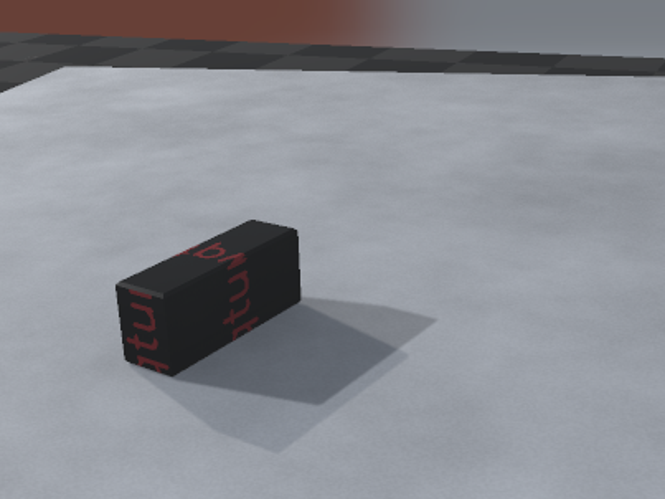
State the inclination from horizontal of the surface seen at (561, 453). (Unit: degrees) 0
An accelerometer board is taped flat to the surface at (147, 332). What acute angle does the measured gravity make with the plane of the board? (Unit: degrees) 0
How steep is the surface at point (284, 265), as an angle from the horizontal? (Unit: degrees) 90
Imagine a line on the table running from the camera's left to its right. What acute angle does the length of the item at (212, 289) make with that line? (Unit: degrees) 55
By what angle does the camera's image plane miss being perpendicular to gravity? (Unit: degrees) 69
